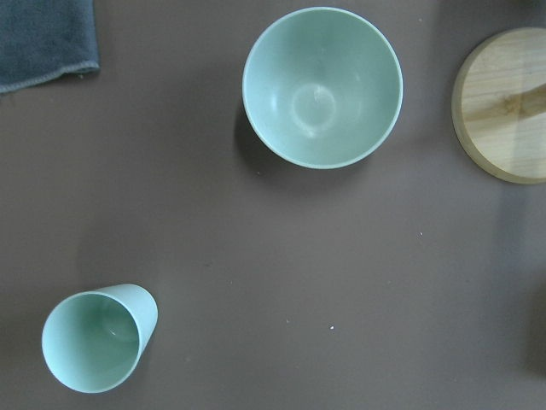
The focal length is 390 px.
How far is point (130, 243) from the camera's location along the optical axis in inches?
15.06

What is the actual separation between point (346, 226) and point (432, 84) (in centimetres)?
16.3

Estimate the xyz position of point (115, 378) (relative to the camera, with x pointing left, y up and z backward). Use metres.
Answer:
(0.125, -0.138, -0.310)

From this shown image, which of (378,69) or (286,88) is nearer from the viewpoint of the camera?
(378,69)

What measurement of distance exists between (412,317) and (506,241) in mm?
119

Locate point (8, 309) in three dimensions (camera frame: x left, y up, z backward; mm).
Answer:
(257, -103, -381)

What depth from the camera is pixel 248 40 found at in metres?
0.384

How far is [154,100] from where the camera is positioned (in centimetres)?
38.3

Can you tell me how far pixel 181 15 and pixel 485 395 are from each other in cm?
47.5

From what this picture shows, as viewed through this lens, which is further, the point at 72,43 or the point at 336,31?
the point at 72,43

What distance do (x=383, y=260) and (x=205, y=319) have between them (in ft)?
0.599

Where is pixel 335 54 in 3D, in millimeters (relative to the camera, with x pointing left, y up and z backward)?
(-56, 137, -361)

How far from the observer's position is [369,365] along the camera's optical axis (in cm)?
38.3

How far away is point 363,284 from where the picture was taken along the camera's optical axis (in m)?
0.384

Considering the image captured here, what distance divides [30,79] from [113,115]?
85mm

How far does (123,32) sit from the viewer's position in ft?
1.256

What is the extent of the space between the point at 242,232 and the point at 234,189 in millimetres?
43

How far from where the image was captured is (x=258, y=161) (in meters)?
0.384

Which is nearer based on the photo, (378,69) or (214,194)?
(378,69)

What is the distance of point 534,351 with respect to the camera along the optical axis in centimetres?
38.5

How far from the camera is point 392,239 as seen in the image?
38.5 centimetres
